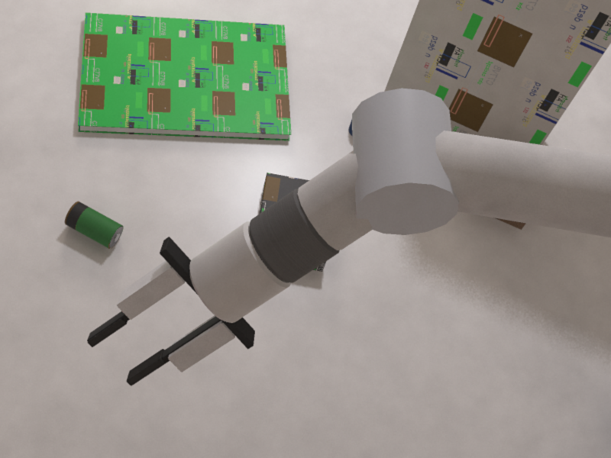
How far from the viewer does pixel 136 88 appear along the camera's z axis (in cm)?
100.4

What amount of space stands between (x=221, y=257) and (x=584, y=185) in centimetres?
24.6

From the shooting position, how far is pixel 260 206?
956 mm

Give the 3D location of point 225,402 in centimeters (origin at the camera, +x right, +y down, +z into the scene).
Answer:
(-7.3, 15.8, 86.6)

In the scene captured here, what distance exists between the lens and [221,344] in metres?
0.696

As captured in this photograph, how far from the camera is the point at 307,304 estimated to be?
0.927m

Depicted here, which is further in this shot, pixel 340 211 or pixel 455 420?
pixel 455 420

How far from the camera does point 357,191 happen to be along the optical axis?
0.621m

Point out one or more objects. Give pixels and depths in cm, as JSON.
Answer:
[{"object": "book", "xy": [184, 78], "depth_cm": 102.1}]

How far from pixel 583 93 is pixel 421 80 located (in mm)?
230

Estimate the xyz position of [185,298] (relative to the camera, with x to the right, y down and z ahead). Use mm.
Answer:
(-115, 67, 910)

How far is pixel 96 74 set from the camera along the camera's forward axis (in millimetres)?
1005

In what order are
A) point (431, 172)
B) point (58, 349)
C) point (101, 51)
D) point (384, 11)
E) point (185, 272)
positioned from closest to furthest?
point (431, 172) < point (185, 272) < point (58, 349) < point (101, 51) < point (384, 11)

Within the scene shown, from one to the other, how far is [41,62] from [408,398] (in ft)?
1.711

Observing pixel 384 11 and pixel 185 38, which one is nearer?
pixel 185 38

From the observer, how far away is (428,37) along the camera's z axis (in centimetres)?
95.7

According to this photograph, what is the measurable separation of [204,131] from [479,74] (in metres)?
0.290

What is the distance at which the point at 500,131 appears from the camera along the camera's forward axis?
1023 millimetres
